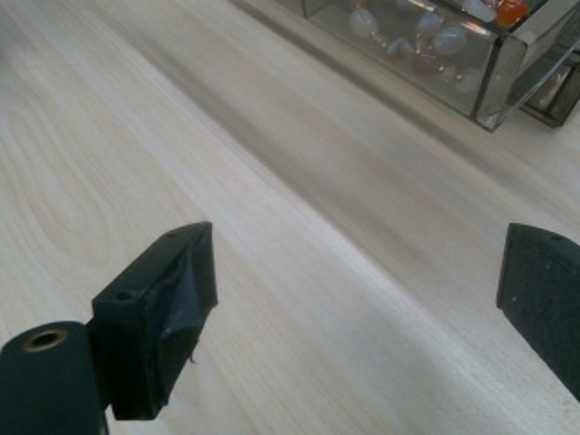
How far away does the surface at (524, 385) sit from the point where this was shot (metres)? No need to be exact. In camera coordinates, the surface at (524, 385) has a depth of 0.13 m.
From this vantage point, how far off is the surface at (272, 151) (metres)? No need to be exact. The z-distance from the camera to the surface at (272, 151) is 0.20 m.
Camera distance of the surface at (497, 348) (metres)? No need to be exact. The camera's distance to the surface at (497, 348) comes out to 0.14 m.
From where this photo was taken, how far away is the surface at (71, 144) (metres)? No need to be exact. Measured from the camera, the surface at (71, 144) is 0.22 m away.
How far into the scene is the surface at (377, 78), counting from the camera (metres)? No need to be exact. The surface at (377, 78) has a depth from the camera of 0.21 m.
Estimate the distance from the camera to the surface at (557, 131). Use metres. No need to be exact. The depth at the surface at (557, 131) is 0.18 m.
Estimate the camera's range to the surface at (125, 40). Use metres. No need to be exact. The depth at the surface at (125, 40) is 0.26 m.
Estimate the real-world distance between the surface at (125, 40) and the surface at (71, 144). Use metres. No need to be exact. Measured in 3D, the distance from the surface at (125, 40) to the surface at (71, 144) is 0.09 m.
